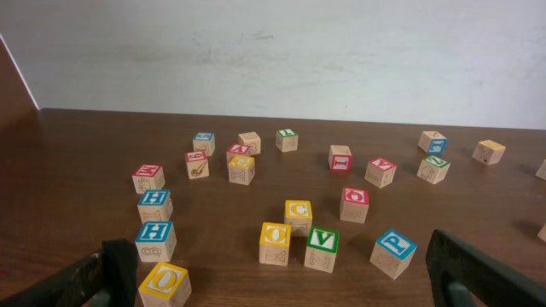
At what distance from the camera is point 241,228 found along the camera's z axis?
33.6 centimetres

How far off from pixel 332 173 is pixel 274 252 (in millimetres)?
199

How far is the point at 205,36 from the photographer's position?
0.546 m

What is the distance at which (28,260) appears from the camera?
0.286 metres

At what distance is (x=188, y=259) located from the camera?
29.3cm

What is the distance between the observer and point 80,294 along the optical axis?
0.223 feet

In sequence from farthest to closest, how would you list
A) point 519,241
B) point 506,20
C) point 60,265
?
point 506,20 > point 519,241 > point 60,265

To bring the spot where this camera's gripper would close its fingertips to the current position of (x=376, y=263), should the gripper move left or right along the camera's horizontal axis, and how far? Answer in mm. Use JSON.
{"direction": "right", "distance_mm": 110}

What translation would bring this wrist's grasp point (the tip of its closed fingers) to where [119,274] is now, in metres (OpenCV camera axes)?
(-0.045, 0.002, -0.013)

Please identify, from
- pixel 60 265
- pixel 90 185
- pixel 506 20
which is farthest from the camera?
pixel 506 20

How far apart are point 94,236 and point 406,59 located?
1.976ft

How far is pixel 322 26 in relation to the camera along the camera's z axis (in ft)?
1.733

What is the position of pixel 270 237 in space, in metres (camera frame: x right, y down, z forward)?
(-0.003, 0.085, 0.284)

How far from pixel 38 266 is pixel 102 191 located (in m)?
0.124

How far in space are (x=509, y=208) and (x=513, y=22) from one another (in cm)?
36.6

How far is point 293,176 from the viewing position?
434 mm

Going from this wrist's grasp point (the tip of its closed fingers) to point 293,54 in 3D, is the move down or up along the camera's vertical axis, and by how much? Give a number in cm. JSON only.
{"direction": "up", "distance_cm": 23.4}

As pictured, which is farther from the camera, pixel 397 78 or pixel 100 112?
pixel 100 112

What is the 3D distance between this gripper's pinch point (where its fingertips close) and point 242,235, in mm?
241

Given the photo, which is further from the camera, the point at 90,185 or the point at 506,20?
the point at 506,20

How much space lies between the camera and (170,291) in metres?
0.230

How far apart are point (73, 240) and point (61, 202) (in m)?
0.085

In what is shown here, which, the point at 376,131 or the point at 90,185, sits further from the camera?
the point at 376,131

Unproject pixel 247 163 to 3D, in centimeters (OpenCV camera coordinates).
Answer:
(-3.7, 1.4, 40.5)

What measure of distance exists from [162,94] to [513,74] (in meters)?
0.739

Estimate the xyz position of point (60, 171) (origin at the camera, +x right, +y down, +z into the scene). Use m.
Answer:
(-0.329, 0.028, 0.424)

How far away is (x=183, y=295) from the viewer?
0.248 m
